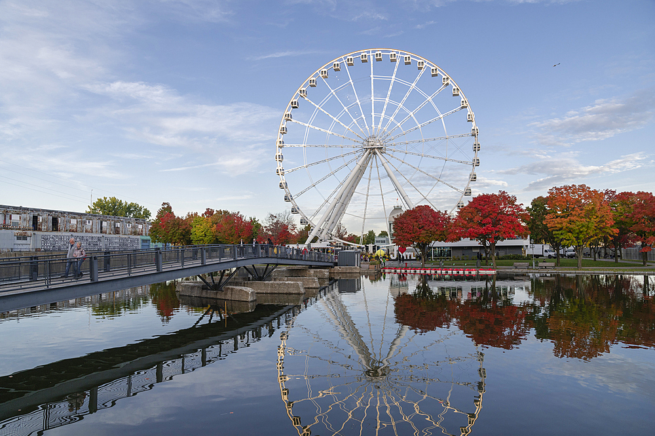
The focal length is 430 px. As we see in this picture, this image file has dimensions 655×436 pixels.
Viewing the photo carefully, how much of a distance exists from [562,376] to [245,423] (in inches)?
384

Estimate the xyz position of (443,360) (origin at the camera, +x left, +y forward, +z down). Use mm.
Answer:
(-4130, 15492, 5101)

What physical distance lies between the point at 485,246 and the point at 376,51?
30.8 m

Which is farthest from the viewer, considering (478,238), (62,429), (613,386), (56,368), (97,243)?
(97,243)

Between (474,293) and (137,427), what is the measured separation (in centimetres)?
2927

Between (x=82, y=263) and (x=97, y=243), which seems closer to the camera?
(x=82, y=263)

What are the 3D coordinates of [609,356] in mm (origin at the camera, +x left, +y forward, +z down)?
(-10155, 15617, 4977)

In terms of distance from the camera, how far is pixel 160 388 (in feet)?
43.8

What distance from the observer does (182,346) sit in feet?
61.6

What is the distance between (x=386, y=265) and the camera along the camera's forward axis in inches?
2771

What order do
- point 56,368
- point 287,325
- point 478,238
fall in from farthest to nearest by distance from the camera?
point 478,238 → point 287,325 → point 56,368

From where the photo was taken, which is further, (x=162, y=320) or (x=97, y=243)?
(x=97, y=243)

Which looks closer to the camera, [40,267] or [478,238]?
[40,267]

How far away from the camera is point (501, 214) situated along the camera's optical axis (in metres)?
58.0

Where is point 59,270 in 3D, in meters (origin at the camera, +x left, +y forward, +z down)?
(10.31, 16.70, 2.02)

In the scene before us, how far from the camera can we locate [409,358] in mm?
15906

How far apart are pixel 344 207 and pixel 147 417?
5339 centimetres

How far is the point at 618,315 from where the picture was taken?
23547 mm

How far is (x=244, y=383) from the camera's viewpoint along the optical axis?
13.5m

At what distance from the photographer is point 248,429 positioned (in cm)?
1014

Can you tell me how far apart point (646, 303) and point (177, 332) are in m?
28.2

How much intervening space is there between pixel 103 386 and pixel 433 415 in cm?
1003

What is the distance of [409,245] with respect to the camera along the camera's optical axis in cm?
6825
